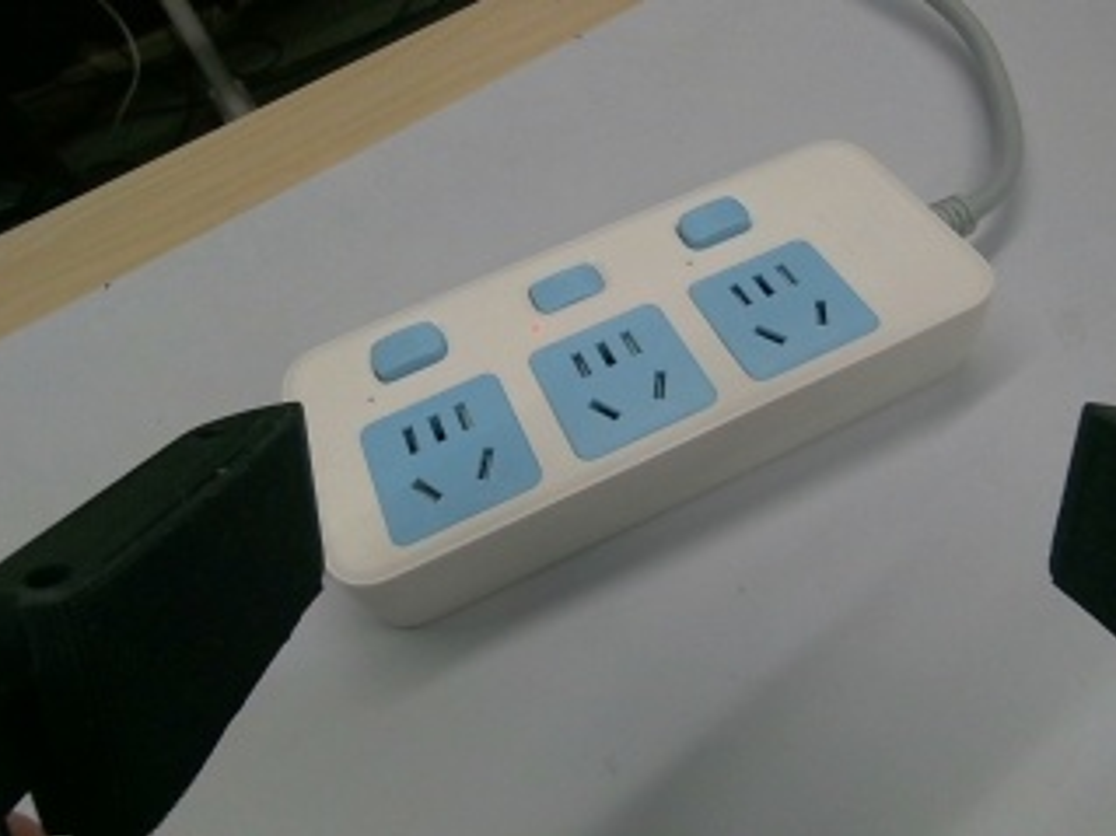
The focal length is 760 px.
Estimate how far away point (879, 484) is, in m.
0.182
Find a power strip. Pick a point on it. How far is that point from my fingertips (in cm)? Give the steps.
Where the fingertips would meet: at (695, 470), depth: about 11.4 cm
Power strip: at (533, 411), depth: about 17.1 cm
Ahead = object depth - fingertip depth = 17.1 - 11.4 = 5.7 cm
Right of the fingertips: about -3.1 cm
Down from the fingertips: about -1.0 cm
Total distance = sqrt(ahead^2 + right^2 + down^2) = sqrt(5.7^2 + (-3.1)^2 + (-1.0)^2) = 6.6 cm
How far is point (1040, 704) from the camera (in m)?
0.151
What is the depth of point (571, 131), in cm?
27.2
